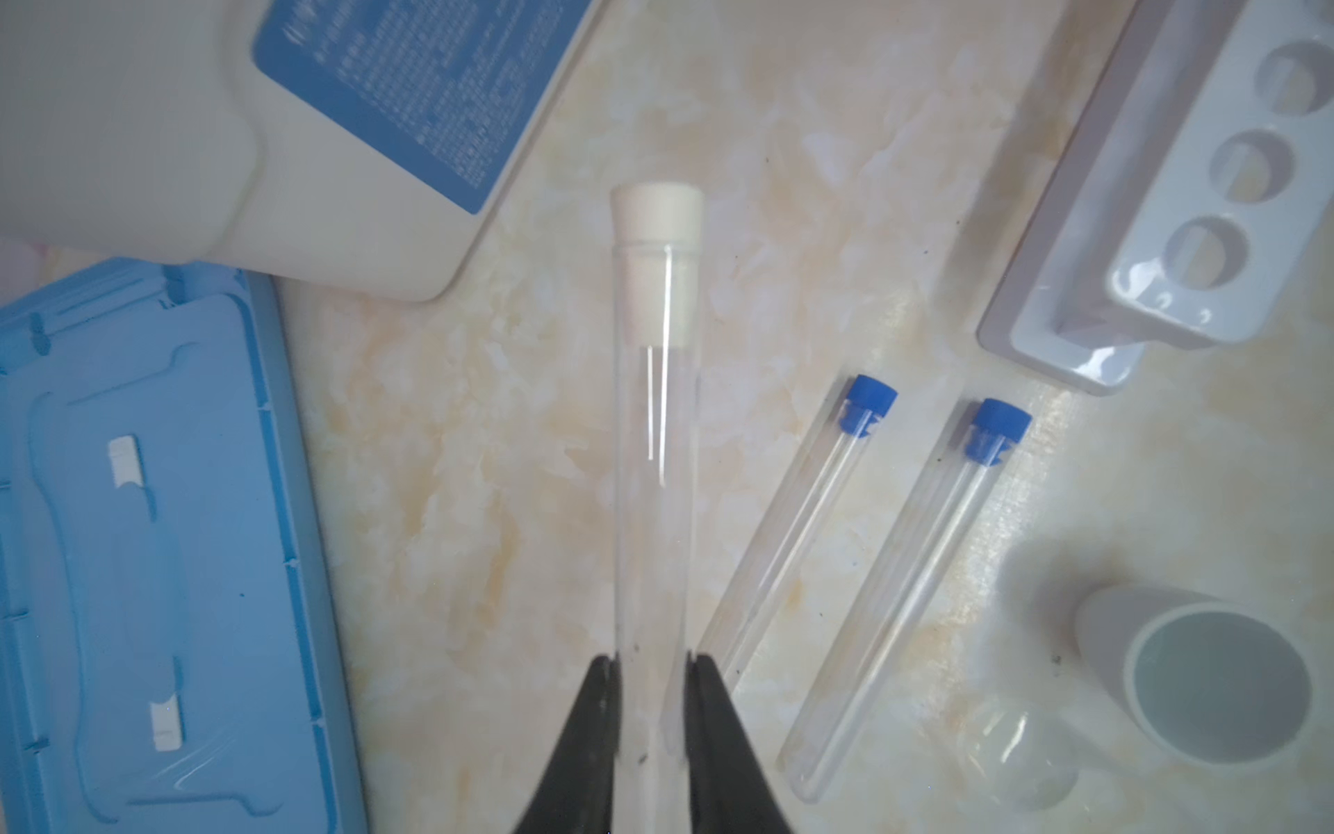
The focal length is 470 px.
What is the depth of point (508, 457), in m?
0.219
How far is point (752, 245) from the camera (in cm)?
19.3
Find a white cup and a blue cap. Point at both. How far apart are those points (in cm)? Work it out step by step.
White cup: pixel (1197, 667), depth ≈ 14.5 cm
Blue cap: pixel (873, 395), depth ≈ 17.7 cm
Gap across the image ≈ 11.8 cm
Depth gap = 17.7 - 14.5 = 3.2 cm
Total distance = sqrt(gap across the image^2 + depth gap^2) = sqrt(11.8^2 + 3.2^2) = 12.2 cm
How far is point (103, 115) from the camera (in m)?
0.090
